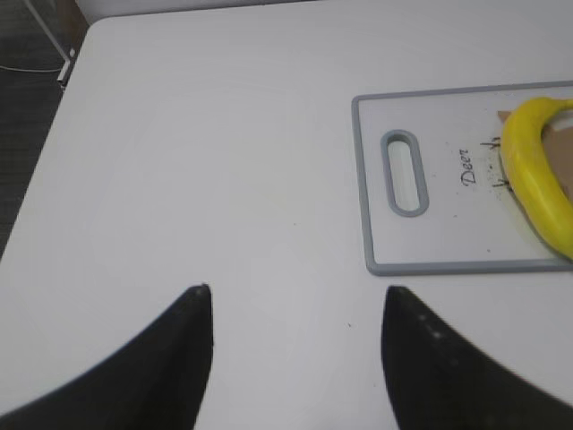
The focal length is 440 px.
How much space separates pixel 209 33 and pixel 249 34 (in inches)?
2.25

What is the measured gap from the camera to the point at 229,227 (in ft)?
1.50

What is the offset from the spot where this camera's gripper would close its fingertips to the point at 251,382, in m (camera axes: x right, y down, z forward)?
(-0.035, 0.121, 0.256)

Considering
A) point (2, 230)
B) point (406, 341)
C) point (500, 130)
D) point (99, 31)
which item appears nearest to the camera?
point (406, 341)

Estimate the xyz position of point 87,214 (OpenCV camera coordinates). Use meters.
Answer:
(-0.220, 0.014, 0.482)

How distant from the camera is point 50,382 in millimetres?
393

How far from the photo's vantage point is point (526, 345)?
0.37 metres

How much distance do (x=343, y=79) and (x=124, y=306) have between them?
36.2 centimetres

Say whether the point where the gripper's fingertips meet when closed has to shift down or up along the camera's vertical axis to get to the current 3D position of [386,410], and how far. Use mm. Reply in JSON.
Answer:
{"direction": "down", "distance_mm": 135}

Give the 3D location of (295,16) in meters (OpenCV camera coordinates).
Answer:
(0.008, -0.261, 0.622)

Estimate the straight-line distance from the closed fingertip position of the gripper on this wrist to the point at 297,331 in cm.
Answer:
28.7

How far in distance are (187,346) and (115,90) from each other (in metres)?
0.56

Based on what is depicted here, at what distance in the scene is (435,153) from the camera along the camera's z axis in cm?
47.5

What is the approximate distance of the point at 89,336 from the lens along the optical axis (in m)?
0.41

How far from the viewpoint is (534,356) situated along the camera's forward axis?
366 millimetres

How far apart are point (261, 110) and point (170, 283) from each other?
0.23m

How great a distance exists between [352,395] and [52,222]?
1.172 ft

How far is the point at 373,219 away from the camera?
44.2cm

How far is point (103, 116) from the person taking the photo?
55.7 cm

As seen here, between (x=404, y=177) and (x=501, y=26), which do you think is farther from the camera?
(x=501, y=26)

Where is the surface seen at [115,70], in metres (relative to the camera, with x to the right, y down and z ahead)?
(-0.235, -0.178, 0.600)

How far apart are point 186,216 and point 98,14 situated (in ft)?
1.32

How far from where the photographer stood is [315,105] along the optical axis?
532 millimetres

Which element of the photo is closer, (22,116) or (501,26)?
(501,26)

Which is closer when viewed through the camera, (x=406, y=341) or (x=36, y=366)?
(x=406, y=341)

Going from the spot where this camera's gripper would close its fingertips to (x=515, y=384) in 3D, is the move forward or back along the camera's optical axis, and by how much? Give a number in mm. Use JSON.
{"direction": "back", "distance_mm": 46}

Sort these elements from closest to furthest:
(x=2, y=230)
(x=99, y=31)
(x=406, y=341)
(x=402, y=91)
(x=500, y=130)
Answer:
1. (x=406, y=341)
2. (x=500, y=130)
3. (x=402, y=91)
4. (x=99, y=31)
5. (x=2, y=230)
